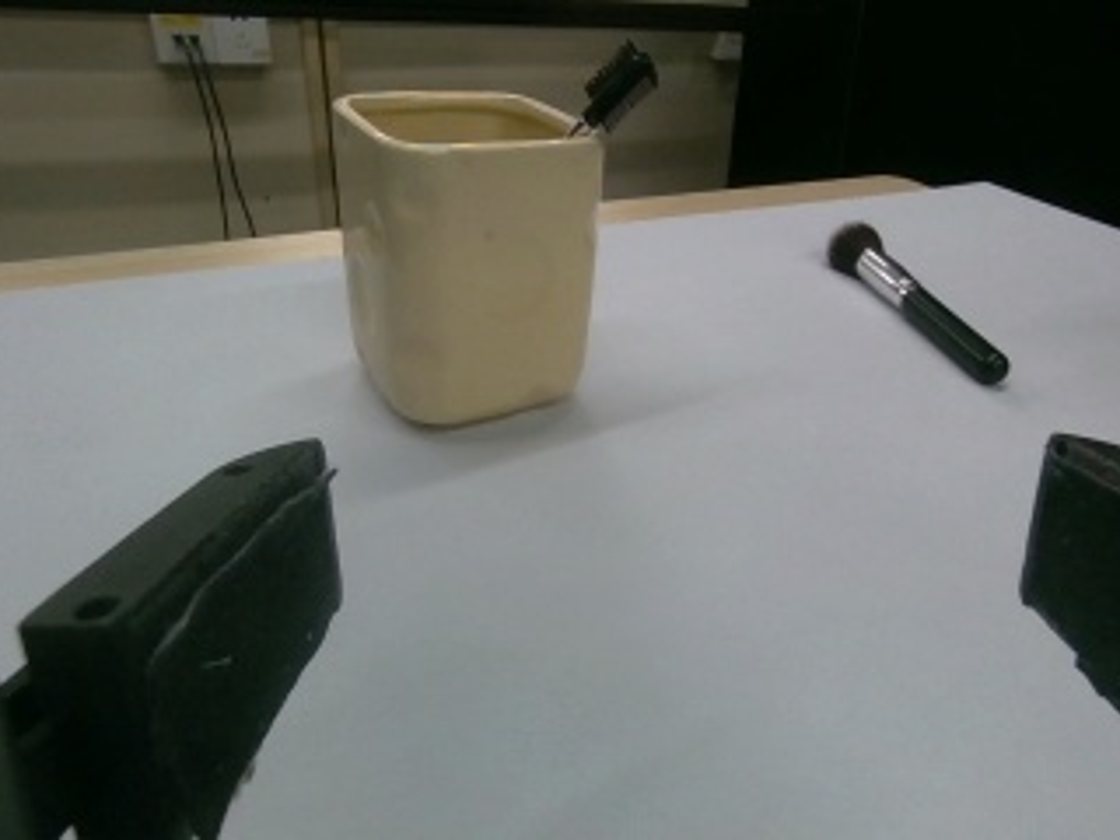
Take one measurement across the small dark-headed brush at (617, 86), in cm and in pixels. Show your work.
Real size ~ 3.7 cm
Opposite edges: (571, 133), (650, 54)
Apparent size = sqrt((650 - 571)**2 + (133 - 54)**2) = 112 px
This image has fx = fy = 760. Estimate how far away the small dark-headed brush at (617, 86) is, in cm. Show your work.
Depth = focal length * real size / apparent size = 760 * 3.7 / 112 = 25.1 cm
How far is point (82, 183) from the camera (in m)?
1.220
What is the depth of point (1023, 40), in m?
1.183
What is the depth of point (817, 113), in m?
1.486
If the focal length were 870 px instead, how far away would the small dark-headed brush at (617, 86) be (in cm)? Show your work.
Depth = focal length * real size / apparent size = 870 * 3.7 / 112 = 28.7 cm
